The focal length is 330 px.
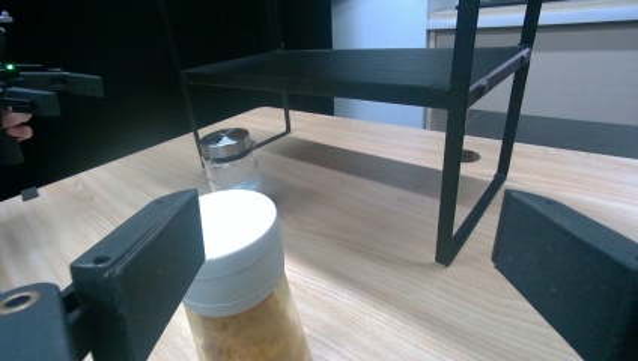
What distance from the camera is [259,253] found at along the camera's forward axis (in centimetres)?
17.1

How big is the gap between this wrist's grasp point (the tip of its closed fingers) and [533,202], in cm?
5.5

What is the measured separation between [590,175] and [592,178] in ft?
0.037

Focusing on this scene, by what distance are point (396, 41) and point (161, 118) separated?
4.092 ft

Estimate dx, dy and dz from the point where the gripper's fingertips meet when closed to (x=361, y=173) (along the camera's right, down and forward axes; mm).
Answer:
(69, -22, 466)

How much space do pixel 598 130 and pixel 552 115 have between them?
17.4 centimetres

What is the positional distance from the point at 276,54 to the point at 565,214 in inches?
24.29

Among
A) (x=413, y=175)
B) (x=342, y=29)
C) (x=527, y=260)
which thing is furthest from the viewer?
(x=342, y=29)

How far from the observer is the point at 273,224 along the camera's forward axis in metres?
0.179

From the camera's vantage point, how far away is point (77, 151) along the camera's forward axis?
1.000 metres

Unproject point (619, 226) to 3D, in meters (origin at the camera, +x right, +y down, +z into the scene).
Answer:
(0.358, 0.053, 0.385)

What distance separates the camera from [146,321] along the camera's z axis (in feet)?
0.217

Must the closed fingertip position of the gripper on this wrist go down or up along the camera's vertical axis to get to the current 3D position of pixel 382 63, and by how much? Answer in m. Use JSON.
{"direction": "up", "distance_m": 0.158}

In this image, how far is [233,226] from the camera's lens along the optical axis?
17.8cm

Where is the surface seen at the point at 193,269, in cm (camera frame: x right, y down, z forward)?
(-3.5, 2.5, 9.1)

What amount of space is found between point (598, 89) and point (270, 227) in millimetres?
1648

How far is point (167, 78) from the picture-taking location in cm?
111.0

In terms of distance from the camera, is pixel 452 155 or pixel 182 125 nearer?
pixel 452 155

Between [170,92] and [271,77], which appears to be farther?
[170,92]

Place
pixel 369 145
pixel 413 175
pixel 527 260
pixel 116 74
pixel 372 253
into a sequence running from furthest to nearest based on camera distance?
1. pixel 116 74
2. pixel 369 145
3. pixel 413 175
4. pixel 372 253
5. pixel 527 260

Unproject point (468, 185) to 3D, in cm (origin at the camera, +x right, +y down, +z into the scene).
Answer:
(23.5, 0.7, 50.8)

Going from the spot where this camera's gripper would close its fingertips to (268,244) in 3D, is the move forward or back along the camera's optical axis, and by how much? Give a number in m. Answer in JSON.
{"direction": "forward", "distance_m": 0.063}

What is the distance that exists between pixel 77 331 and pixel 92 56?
1153mm

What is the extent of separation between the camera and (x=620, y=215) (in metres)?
0.402

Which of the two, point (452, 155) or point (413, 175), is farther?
point (413, 175)

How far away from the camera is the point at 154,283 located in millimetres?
69

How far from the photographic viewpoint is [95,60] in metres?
0.954
